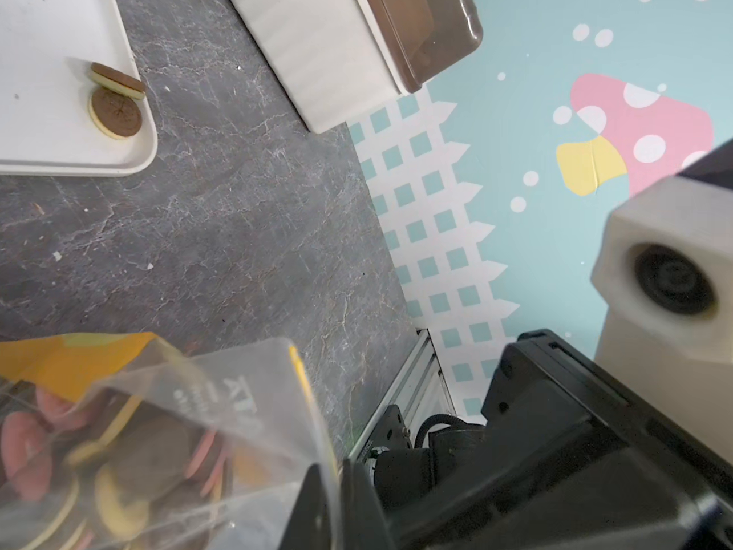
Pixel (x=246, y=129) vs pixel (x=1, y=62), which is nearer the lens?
It's pixel (x=1, y=62).
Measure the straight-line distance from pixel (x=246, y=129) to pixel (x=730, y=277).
approx 36.2 cm
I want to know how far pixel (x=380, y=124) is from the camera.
I'd say 62.3 cm.
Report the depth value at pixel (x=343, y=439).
Looks like 38.3 cm.
